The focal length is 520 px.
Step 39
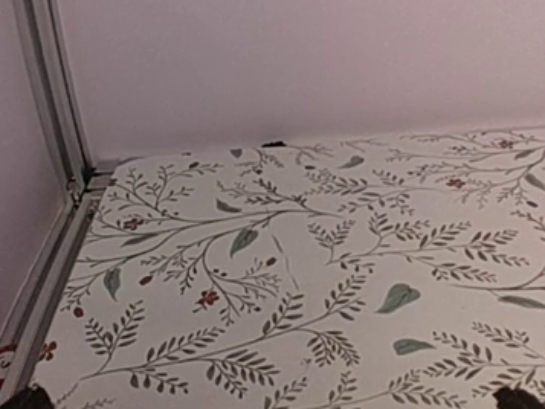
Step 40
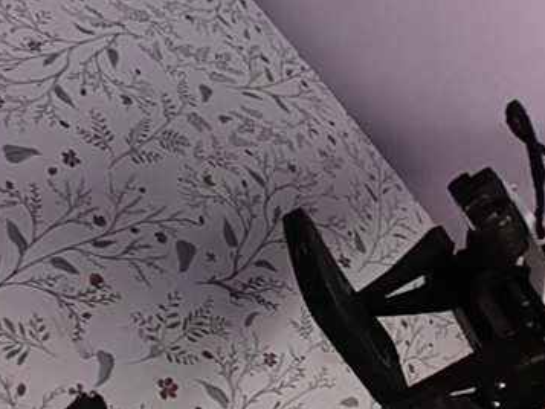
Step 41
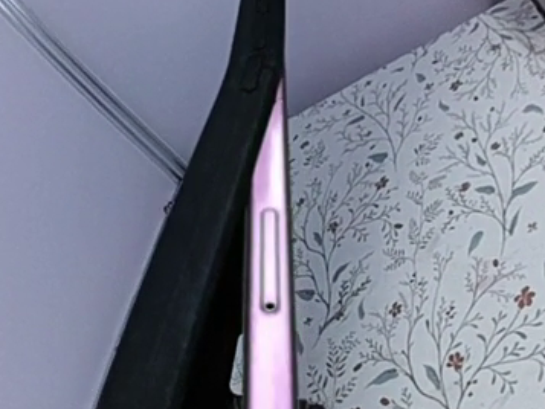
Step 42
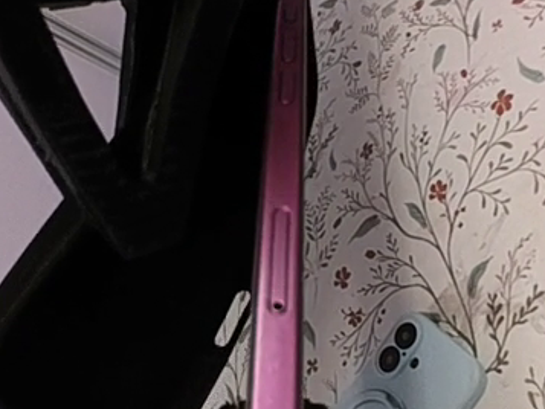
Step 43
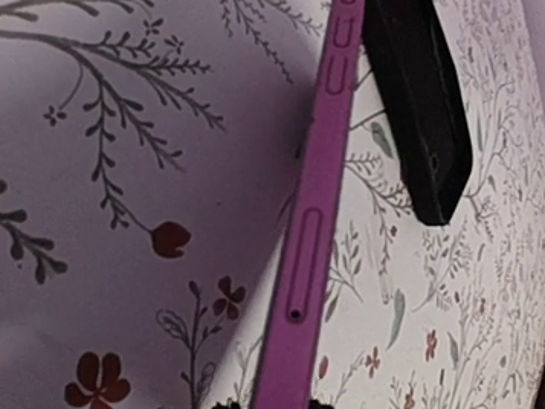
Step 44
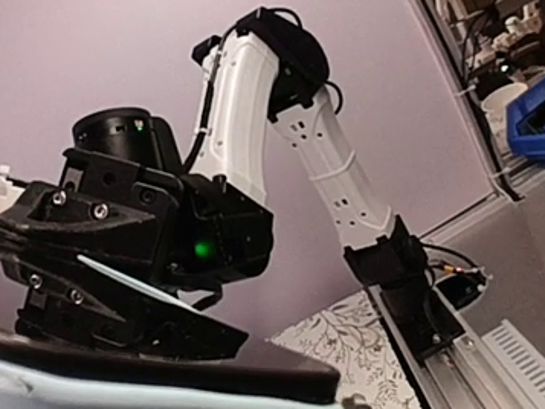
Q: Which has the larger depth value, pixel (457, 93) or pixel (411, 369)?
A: Pixel (457, 93)
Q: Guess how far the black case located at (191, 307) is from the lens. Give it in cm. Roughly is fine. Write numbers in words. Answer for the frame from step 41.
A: Seven centimetres
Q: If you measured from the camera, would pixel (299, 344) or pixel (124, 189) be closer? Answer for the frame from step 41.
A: Pixel (299, 344)
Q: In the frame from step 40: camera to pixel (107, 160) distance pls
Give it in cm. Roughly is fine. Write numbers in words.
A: Forty-three centimetres
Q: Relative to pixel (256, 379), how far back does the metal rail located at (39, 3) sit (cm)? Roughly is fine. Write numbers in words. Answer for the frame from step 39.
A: Fourteen centimetres
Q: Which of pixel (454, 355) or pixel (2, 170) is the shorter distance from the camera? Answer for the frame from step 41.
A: Pixel (454, 355)
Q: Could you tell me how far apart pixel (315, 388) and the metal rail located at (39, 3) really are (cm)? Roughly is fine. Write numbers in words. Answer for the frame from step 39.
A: Thirty-eight centimetres
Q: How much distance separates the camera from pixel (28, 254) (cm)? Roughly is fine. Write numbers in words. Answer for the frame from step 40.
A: Thirty-four centimetres
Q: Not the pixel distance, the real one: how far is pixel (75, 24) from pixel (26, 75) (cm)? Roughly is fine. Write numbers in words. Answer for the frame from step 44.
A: Twelve centimetres
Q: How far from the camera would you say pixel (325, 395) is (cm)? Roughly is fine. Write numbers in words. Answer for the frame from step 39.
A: Twenty-six centimetres
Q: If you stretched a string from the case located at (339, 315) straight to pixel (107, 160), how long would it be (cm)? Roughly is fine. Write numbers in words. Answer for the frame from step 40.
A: Twenty-eight centimetres
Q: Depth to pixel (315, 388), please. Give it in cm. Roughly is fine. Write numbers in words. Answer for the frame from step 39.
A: Twenty-six centimetres
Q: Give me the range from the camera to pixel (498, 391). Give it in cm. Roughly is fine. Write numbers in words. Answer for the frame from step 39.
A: Twenty-four centimetres
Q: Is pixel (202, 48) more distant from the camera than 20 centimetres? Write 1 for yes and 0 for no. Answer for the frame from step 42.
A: 0
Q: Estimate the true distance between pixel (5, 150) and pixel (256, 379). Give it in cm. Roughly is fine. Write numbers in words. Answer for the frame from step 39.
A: Twenty-eight centimetres
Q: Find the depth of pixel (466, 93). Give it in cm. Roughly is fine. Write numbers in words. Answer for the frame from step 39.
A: Forty-eight centimetres
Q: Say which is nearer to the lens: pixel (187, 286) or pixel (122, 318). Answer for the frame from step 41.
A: Pixel (187, 286)
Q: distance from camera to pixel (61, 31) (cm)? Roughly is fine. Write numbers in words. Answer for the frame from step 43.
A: Ten centimetres
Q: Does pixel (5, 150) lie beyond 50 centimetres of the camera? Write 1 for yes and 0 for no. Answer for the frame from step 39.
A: 0
